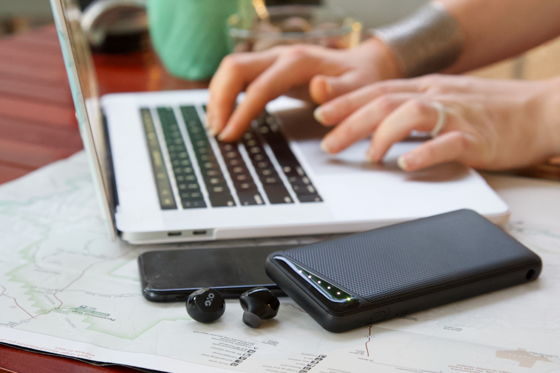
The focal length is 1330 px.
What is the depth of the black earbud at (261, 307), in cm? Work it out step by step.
Edges: (257, 286), (257, 327)
Physical size parallel to the image plane ≈ 2.4 cm
Apparent size = 327 - 286 = 41 px
Distance from the camera = focal length × physical size / apparent size = 1330 × 2.4 / 41 = 77.9 cm
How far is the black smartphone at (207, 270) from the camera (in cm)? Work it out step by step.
Edges: (140, 255), (296, 246)
Physical size parallel to the image plane ≈ 9.5 cm
Apparent size = √((296 - 140)² + (255 - 246)²) = 156 px
Distance from the camera = focal length × physical size / apparent size = 1330 × 9.5 / 156 = 81.0 cm
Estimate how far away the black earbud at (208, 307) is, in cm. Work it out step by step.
Edges: (185, 305), (225, 305)
Physical size parallel to the image plane ≈ 2.3 cm
Apparent size = 225 - 185 = 40 px
Distance from the camera = focal length × physical size / apparent size = 1330 × 2.3 / 40 = 76.5 cm
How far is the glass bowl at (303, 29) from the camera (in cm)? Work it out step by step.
Edges: (228, 28), (362, 23)
Physical size parallel to the image plane ≈ 11.6 cm
Apparent size = √((362 - 228)² + (28 - 23)²) = 134 px
Distance from the camera = focal length × physical size / apparent size = 1330 × 11.6 / 134 = 115.1 cm
